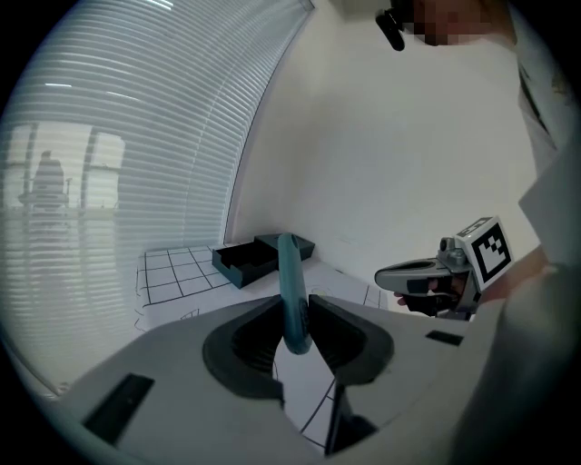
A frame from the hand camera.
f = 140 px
From this vantage point, how far off is the teal handle (inches)? No need to be exact. Return JSON. -> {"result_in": 4}
